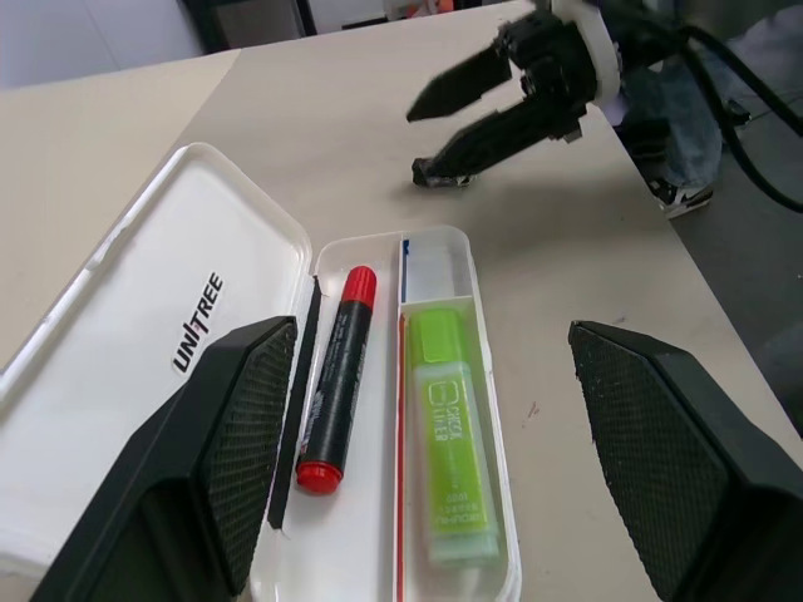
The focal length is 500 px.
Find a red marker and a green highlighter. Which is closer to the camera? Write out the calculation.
Red marker: pixel (324, 445), depth ≈ 20.6 cm
Green highlighter: pixel (458, 502), depth ≈ 18.2 cm
Compare the depths: 18.2 < 20.6
Closer: green highlighter
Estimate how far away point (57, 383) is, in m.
0.151
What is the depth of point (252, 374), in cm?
7.6
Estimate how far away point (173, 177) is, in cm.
22.3
